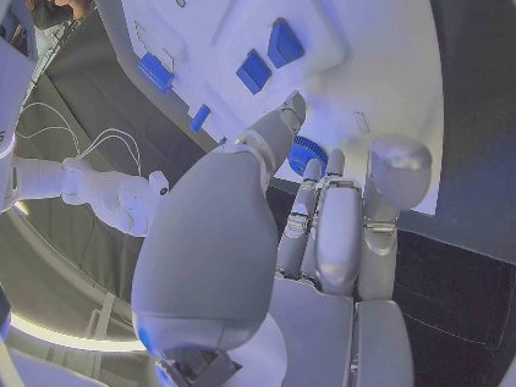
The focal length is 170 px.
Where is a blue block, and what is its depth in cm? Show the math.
Pixel: (253, 71)
Edges: (245, 62), (265, 85)
Span in the image = sqrt((265 - 245)^2 + (85 - 62)^2) = 30 px
Actual span: about 2.0 cm
Distance from the camera = focal length * actual span / span in the image = 170 * 2.0 / 30 = 11.3 cm
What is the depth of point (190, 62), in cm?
18.3
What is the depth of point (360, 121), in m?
0.112
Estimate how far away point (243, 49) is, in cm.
11.7
